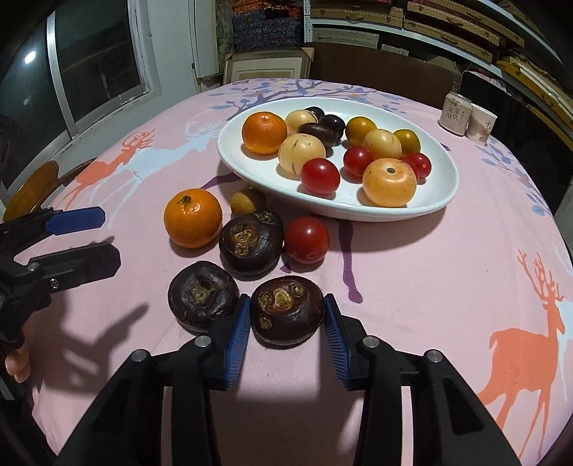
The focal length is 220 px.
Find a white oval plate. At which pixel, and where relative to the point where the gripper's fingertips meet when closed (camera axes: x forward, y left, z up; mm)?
(440,200), offset (6, -114, 70)

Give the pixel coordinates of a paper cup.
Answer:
(481, 123)

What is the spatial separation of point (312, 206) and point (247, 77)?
153.2 centimetres

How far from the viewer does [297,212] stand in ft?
0.563

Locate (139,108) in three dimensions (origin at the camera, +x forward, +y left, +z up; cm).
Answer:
(89.6, 88.2, 80.9)

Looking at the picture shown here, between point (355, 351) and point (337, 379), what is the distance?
4.2 cm

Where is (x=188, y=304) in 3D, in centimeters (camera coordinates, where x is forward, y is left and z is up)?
(11.1, 5.5, -3.3)

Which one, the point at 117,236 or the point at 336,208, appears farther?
the point at 117,236

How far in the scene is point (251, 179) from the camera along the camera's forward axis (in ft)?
0.472

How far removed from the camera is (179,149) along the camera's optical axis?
0.260 meters

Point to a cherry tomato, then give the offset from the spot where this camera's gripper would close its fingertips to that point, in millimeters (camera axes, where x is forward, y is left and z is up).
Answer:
(306, 239), offset (3, -10, 40)

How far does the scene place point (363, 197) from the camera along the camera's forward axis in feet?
0.575

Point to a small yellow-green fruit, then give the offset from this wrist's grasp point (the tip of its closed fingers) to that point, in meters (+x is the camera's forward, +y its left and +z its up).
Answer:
(247, 201), offset (0.027, 0.031, 0.068)

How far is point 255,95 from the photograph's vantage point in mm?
413

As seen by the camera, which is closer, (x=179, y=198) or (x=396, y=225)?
(x=179, y=198)

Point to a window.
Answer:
[89,53]

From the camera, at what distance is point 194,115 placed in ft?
1.123

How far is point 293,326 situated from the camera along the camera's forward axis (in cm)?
10.4

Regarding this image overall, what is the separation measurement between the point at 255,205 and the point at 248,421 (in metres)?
0.140

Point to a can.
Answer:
[457, 113]

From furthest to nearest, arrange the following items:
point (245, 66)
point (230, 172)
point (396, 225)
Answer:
point (245, 66)
point (230, 172)
point (396, 225)

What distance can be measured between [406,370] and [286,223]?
127 mm

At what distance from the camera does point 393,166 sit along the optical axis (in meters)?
0.150
